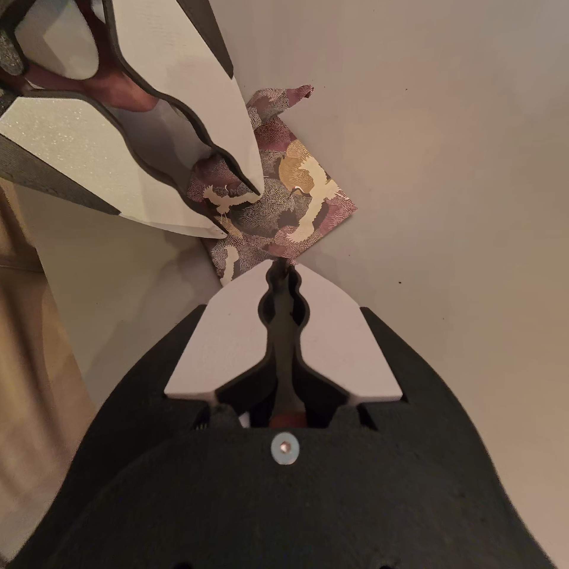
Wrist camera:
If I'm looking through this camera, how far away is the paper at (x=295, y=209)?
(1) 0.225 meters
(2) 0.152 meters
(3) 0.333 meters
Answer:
(2)
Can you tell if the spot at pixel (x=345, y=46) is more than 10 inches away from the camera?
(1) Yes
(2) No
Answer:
(2)
